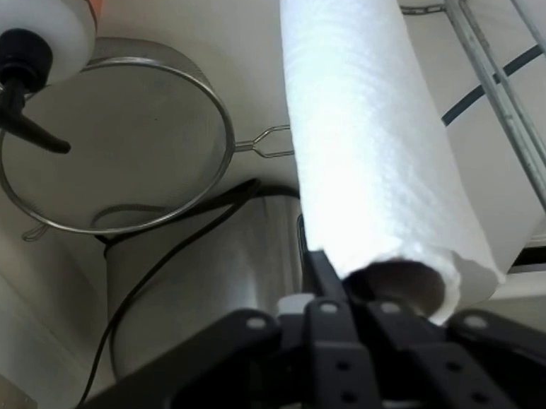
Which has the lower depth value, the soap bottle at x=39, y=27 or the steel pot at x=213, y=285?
The soap bottle
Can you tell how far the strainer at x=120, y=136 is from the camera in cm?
About 48.3cm
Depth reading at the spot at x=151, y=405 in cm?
About 9.0cm
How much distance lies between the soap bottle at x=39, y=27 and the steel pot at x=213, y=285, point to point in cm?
About 31.4cm
